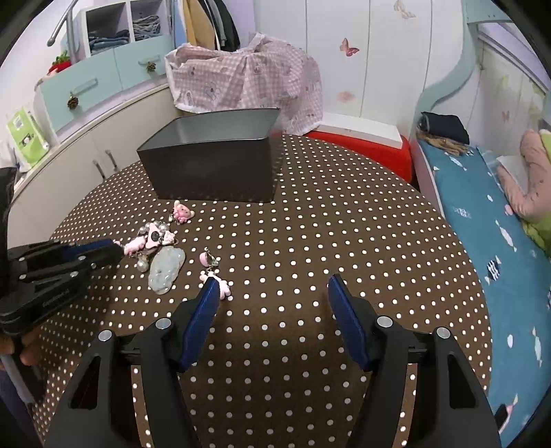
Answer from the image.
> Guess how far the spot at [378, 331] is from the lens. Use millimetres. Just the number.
68
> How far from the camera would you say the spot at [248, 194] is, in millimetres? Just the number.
207
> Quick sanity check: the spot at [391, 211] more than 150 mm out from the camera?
Yes
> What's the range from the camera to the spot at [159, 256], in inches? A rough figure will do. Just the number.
7
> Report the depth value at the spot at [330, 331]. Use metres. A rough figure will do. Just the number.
0.13
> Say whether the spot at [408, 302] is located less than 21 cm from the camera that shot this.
Yes
